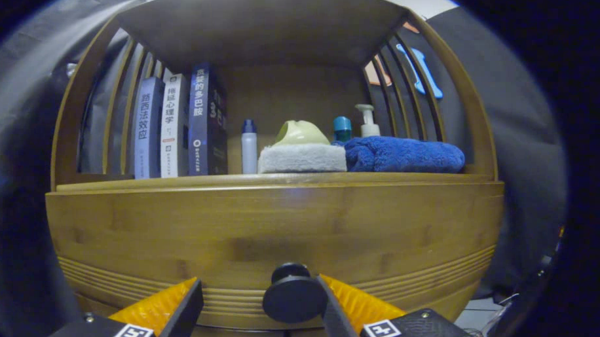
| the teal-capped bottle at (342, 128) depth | 43.9 centimetres |
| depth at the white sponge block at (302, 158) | 16.9 centimetres |
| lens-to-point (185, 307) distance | 7.9 centimetres |
